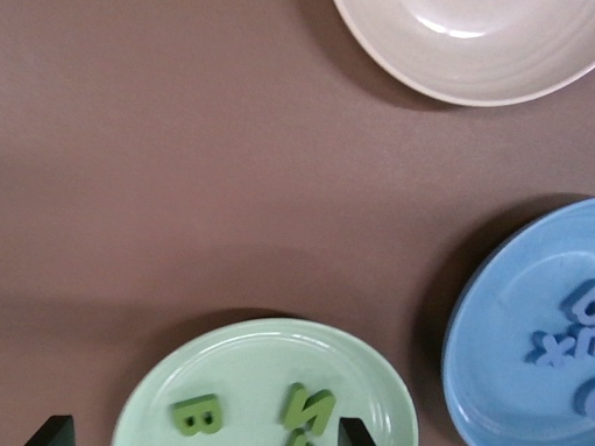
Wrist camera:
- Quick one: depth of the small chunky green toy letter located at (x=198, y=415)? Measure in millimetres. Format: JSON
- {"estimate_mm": 292}
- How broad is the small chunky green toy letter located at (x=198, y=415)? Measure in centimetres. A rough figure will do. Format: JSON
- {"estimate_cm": 3}
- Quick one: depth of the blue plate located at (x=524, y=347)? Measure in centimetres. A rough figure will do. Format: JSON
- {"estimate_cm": 31}
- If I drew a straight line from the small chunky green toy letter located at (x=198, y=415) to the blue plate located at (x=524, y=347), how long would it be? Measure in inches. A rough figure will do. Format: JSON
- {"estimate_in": 9}
